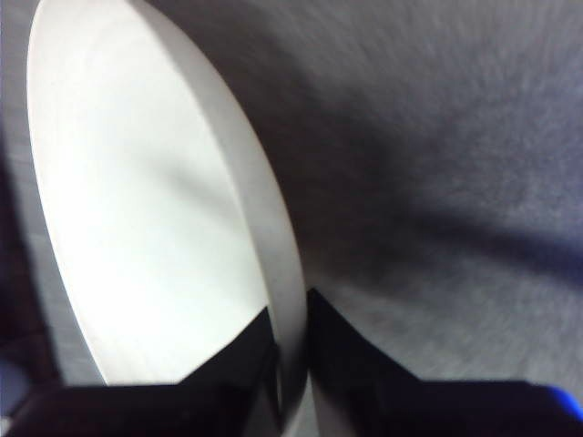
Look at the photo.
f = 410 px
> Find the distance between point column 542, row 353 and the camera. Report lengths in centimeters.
13.8 cm
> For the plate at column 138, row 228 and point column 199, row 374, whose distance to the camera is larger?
the plate at column 138, row 228
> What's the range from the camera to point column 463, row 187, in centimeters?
13.5 cm
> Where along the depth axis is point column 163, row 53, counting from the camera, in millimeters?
98 mm
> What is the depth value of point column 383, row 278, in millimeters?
163 mm
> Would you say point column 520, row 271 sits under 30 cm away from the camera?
yes
